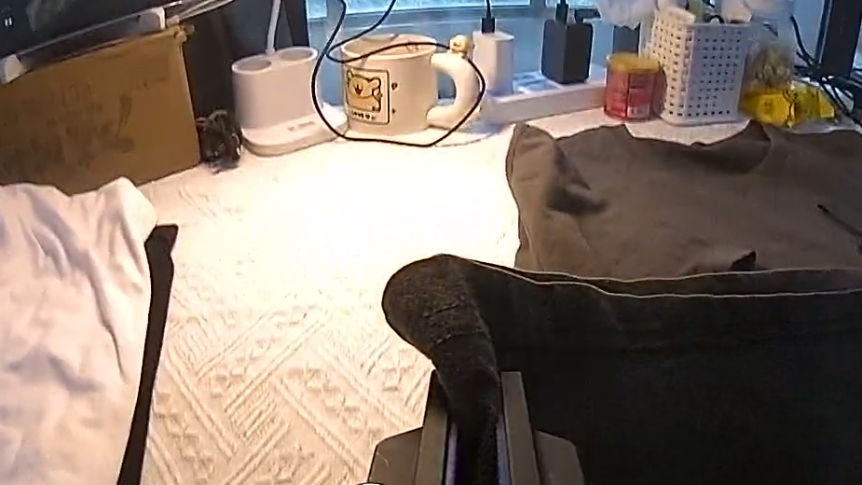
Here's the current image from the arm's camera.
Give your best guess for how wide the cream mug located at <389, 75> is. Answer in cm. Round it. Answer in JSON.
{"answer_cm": 13}
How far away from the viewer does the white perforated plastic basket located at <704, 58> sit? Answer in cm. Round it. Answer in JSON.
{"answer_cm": 53}
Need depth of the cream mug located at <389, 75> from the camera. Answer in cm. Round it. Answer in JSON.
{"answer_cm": 51}
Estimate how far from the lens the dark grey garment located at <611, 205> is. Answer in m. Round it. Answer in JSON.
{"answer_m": 0.43}
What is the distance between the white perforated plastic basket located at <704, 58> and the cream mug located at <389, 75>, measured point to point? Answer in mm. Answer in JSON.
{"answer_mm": 318}
